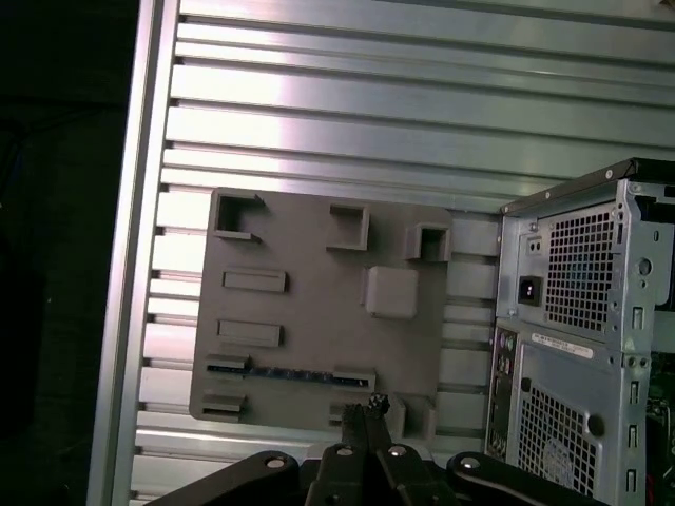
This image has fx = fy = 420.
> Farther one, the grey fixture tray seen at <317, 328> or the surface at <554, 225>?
the grey fixture tray seen at <317, 328>
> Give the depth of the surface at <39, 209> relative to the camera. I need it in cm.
around 116.9 centimetres
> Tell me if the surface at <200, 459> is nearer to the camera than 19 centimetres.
nope
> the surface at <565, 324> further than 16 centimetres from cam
yep
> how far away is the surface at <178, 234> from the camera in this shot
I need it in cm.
around 37.9 centimetres
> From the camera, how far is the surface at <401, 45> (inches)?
around 15.2 inches
